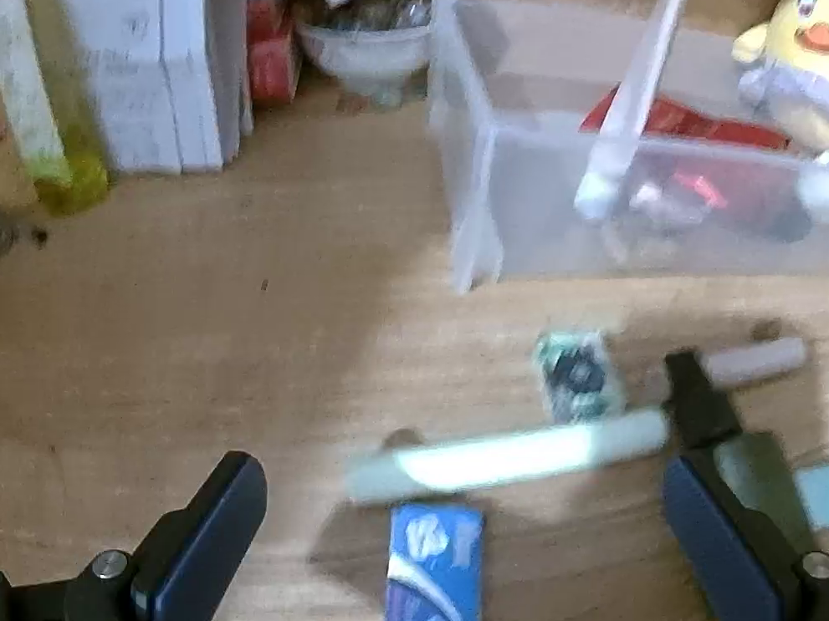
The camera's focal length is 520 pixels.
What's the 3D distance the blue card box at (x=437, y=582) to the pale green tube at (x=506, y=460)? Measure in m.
0.044 m
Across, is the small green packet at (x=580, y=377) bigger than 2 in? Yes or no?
no
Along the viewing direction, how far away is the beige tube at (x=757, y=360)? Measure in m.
0.192 m
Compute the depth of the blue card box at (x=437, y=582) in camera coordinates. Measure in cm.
13.4 cm
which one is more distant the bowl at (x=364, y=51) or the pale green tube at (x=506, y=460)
the bowl
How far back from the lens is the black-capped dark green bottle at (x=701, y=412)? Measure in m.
0.155 m
